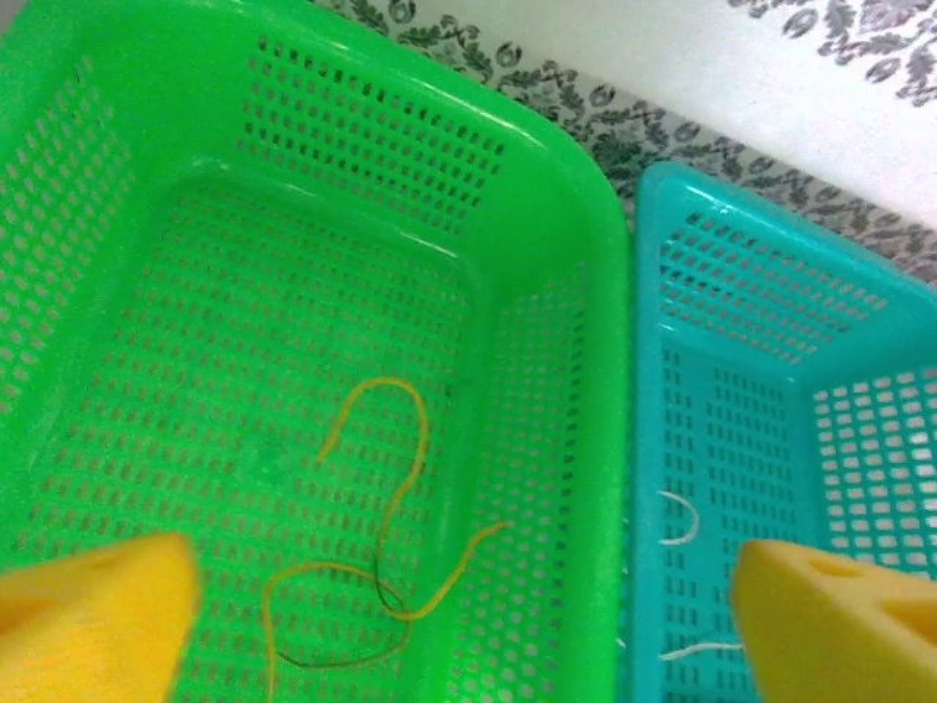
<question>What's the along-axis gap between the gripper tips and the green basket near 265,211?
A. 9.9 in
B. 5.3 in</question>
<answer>A</answer>
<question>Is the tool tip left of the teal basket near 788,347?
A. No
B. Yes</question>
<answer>B</answer>
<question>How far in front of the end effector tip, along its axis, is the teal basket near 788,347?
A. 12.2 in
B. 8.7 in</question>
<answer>A</answer>
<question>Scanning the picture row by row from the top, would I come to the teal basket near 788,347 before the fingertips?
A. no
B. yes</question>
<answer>B</answer>
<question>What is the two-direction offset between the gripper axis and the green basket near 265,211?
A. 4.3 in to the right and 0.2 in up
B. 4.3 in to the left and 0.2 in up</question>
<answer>B</answer>
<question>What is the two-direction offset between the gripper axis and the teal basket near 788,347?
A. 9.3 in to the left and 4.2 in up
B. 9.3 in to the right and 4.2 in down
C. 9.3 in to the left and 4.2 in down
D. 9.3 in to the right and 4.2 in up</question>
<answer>B</answer>
